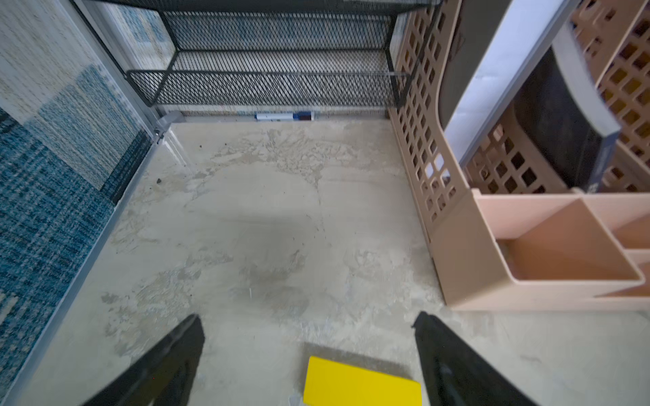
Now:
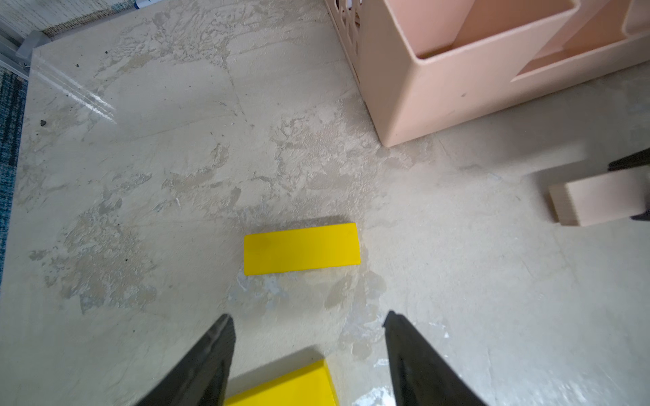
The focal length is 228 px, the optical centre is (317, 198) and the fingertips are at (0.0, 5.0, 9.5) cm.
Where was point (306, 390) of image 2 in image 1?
out of view
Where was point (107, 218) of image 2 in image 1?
[183, 285]
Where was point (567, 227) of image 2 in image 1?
out of view
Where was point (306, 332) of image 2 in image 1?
out of view
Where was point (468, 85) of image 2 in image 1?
[540, 297]
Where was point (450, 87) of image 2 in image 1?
[528, 295]
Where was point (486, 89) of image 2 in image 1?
[554, 300]
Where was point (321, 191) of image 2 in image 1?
[384, 331]
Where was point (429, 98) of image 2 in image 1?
[508, 297]
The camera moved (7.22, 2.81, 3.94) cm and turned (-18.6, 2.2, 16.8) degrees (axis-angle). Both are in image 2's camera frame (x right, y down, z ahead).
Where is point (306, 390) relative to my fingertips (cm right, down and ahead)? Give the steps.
Same point in image 1: out of view, so can't triangulate
Depth by eye ≈ 15.2 cm
Right of the camera ≈ -0.7 cm
Down from the camera ≈ 12.0 cm
From the fingertips = (right, down, depth) - fingertips = (-0.7, 12.0, 15.2) - (0.0, 5.0, 9.5) = (-0.7, 7.0, 5.7) cm
Between the fingers? no
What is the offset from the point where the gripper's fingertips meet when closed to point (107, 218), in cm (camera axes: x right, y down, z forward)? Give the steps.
Same point in image 1: (183, 285)
Lens distortion: small
With the camera's turn undone = (183, 285) rotated by (18.6, -2.2, -16.8) degrees = (202, 242)
Disparity in x = 202 - 107 = 95 px
Pixels from centre = 202 - 317 = -115 px
Depth = (focal length · move right - pixels from centre · move ahead) / disparity = (228 · 7.22 - (-115) · 3.94) / 95 = (1646.16 - (-453.1)) / 95 = 2099.26 / 95 = 22.1 cm
Right of the camera = (x - centre x) · depth / focal length = (107 - 317) · 22.1 / 228 = -20.4 cm
Down from the camera = (y - centre y) · depth / focal length = (218 - 198) · 22.1 / 228 = 1.9 cm
From the fingertips = (right, down, depth) - fingertips = (-20.4, 1.9, 22.1) - (0.0, 5.0, 9.5) = (-20.4, -3.1, 12.6) cm
Between the fingers? no
